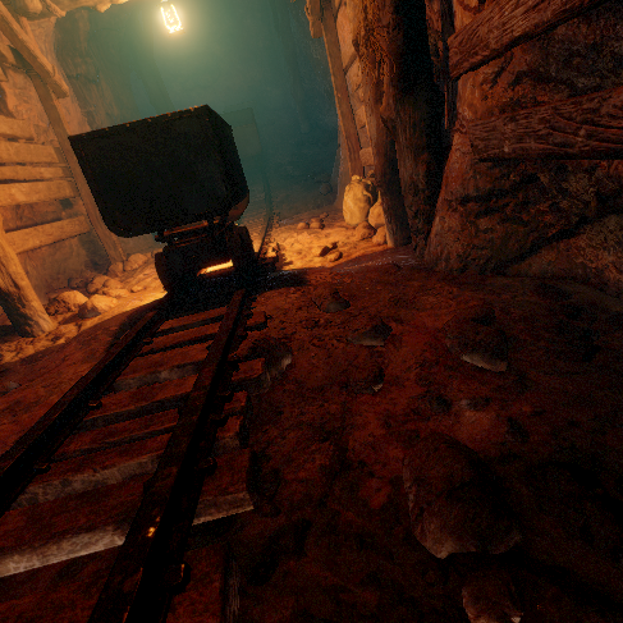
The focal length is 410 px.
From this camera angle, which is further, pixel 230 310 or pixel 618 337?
pixel 230 310

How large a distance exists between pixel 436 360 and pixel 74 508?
1.64m

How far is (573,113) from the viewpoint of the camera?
5.44 feet

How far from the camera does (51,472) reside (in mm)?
1632

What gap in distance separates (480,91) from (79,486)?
2928 millimetres

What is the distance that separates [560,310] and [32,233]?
19.3ft

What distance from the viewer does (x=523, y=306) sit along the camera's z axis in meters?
2.23

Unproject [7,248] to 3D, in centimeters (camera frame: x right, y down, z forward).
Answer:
(-305, -62, 440)

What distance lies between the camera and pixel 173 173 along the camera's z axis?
3.27 meters

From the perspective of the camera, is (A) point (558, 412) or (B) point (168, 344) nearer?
(A) point (558, 412)

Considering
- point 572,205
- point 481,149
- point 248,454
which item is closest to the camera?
point 248,454

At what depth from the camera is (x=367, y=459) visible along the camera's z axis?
1.56 metres

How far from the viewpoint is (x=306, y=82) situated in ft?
47.2

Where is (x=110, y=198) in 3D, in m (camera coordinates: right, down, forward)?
(-1.52, -0.85, 3.30)

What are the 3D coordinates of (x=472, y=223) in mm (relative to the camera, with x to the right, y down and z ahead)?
(1113, -600, 2761)

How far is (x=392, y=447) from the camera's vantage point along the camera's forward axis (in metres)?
1.61

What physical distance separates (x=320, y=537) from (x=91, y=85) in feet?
33.3

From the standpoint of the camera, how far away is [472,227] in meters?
2.77

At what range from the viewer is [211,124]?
317cm

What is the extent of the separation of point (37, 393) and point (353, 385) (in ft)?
6.31

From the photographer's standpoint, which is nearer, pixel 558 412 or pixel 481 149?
pixel 558 412

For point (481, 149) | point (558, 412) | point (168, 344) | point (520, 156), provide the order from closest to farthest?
point (558, 412) → point (520, 156) → point (481, 149) → point (168, 344)

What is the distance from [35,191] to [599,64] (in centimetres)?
630
